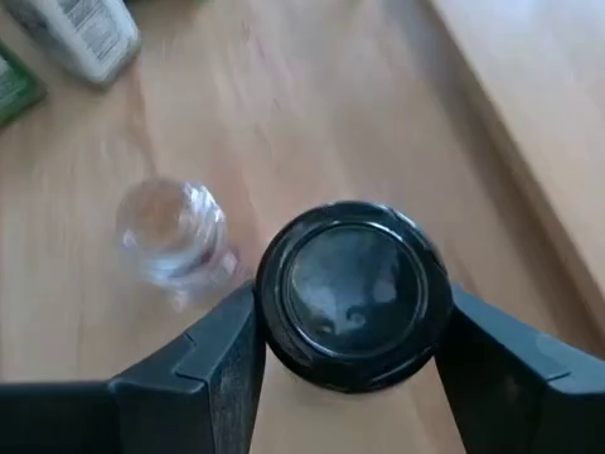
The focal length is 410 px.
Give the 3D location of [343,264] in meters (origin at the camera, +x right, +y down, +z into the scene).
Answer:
(0.009, 0.008, 0.089)

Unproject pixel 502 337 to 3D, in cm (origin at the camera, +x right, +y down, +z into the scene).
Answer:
(3.5, 2.0, 7.1)

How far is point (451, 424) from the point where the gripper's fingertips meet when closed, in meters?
0.105

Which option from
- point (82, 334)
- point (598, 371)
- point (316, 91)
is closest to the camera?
point (598, 371)

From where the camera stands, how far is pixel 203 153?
0.230 meters

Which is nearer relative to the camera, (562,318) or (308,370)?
(308,370)

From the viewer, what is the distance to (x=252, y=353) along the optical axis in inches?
3.32

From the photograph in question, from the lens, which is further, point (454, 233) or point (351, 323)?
point (454, 233)

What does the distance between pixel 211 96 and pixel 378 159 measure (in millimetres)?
107

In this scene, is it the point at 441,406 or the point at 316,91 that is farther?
the point at 316,91

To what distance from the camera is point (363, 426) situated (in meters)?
0.174

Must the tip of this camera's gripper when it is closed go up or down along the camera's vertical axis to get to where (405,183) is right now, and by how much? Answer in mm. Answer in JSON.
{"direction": "up", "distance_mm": 42}

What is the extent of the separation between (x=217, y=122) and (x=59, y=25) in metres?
0.088

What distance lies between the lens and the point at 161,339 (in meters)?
0.194

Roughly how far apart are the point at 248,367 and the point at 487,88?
166 mm

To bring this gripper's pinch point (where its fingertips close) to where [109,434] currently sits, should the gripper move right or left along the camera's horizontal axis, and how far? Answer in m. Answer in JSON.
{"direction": "left", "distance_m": 0.030}

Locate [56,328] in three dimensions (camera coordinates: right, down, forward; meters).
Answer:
(-0.120, 0.049, 0.199)

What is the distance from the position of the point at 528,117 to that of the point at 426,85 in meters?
0.076

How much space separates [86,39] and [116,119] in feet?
0.147

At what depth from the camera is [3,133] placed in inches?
9.59

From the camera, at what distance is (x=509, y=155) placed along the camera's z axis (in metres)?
0.179

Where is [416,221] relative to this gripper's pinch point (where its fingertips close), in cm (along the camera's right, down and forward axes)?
(4.6, -2.2, 9.9)

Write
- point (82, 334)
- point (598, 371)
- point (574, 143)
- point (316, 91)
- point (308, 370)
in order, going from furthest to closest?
point (316, 91) > point (82, 334) > point (574, 143) > point (308, 370) > point (598, 371)

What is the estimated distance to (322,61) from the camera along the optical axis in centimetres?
24.9

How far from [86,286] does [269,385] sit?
105 millimetres

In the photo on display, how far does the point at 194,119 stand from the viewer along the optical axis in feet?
0.784

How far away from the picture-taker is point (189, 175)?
0.739 ft
